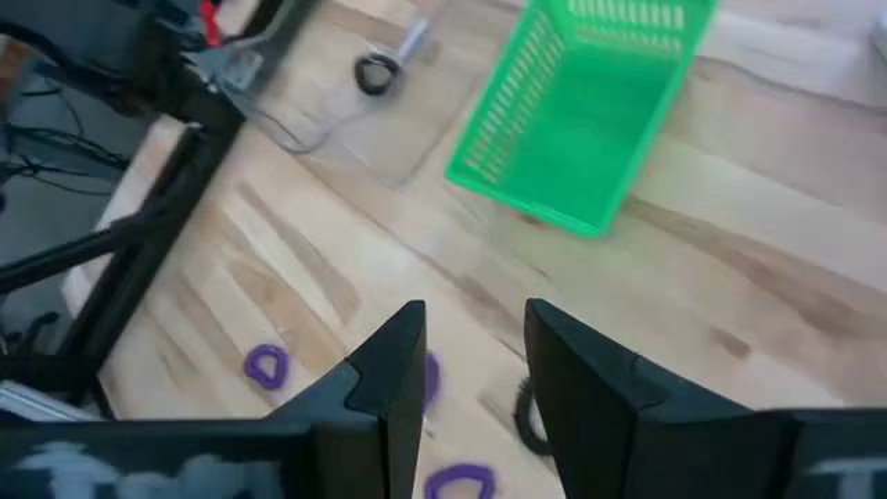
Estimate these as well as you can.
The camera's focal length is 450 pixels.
- Can the hand, opened 0.06 m, get around the black keychain?
- yep
- which is deeper the black keychain or the green bin
- the black keychain
